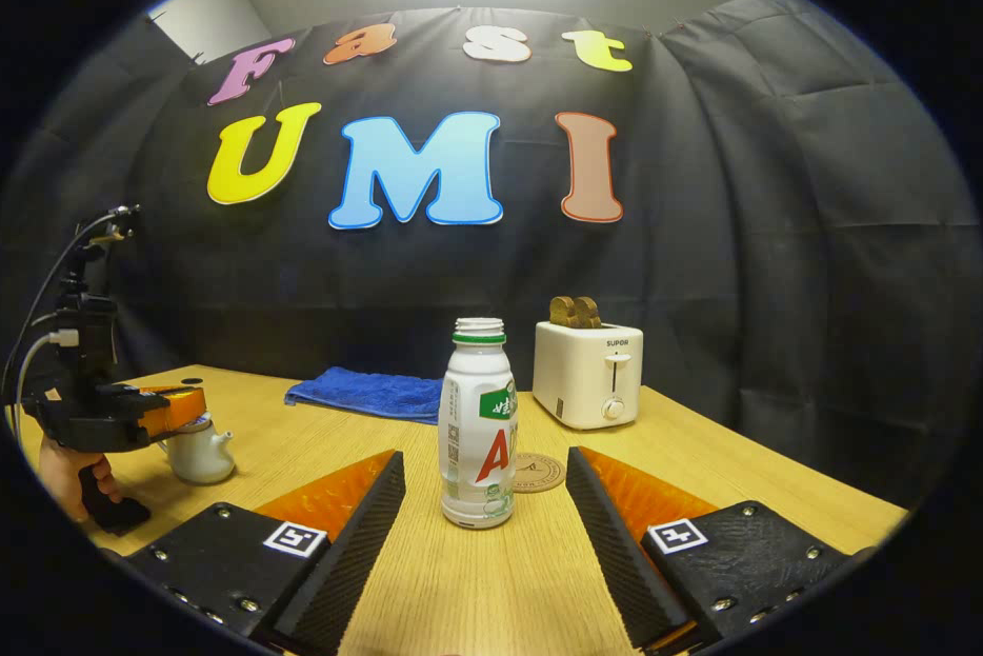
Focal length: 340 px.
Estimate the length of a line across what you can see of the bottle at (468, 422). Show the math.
Physical size ~ 5.8 cm
Edge pixels: (438, 421), (516, 424)
Size in pixels = sqrt((516 - 438)**2 + (424 - 421)**2) = 78 px
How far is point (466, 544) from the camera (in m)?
0.213
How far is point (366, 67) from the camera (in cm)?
61.3
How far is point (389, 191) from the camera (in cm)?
61.4
